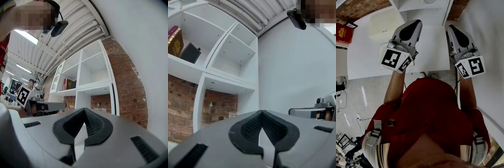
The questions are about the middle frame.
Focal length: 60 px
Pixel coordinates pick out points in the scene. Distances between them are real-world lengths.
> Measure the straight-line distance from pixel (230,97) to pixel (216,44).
approx 44.6 cm
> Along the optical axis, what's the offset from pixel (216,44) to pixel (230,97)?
Pixel (230,97) is farther by 30.0 cm.
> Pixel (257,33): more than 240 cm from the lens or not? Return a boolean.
False
